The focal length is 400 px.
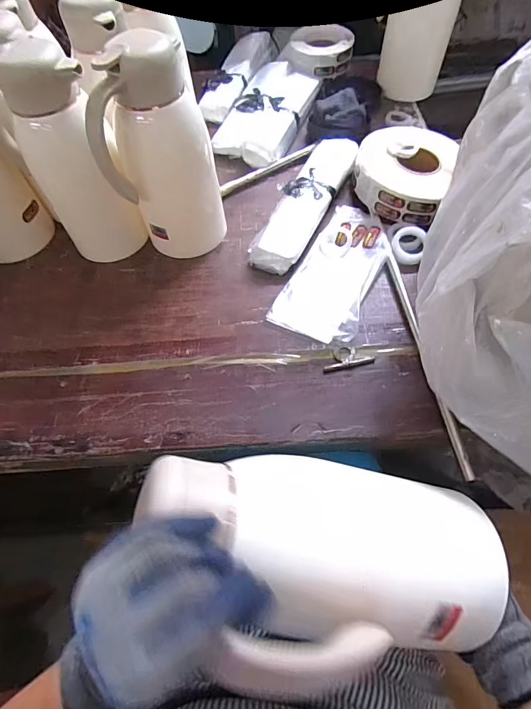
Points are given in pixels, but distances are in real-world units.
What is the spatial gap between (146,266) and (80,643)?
0.555 metres

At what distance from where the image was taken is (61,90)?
19.20 inches

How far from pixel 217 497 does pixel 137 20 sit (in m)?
0.776

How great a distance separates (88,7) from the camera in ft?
1.769

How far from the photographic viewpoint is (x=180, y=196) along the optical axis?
0.577 meters

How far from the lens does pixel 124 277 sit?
0.648 metres

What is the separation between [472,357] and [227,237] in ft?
1.517

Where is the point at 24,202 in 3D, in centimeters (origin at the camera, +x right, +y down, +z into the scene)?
(-38.7, -24.4, 63.8)

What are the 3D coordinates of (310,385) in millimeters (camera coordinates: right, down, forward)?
(62, 42, 542)

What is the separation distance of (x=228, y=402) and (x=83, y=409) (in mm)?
194

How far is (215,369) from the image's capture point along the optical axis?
21.83 inches

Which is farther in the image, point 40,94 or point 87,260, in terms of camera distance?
point 87,260

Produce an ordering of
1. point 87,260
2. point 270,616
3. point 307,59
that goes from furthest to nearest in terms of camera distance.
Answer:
point 307,59 → point 87,260 → point 270,616

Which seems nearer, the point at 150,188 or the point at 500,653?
the point at 500,653

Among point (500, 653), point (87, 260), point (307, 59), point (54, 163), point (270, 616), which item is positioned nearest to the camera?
point (270, 616)

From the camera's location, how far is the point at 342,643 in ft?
0.829

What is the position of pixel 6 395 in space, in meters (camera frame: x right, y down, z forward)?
(-0.357, 0.056, 0.548)

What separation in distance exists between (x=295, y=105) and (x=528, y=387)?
0.740 m

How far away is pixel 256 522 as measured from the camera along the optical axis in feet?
0.910

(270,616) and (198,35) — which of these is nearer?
(270,616)

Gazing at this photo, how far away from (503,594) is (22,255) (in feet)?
2.532

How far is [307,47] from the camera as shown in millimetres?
889

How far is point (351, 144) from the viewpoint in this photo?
28.96 inches
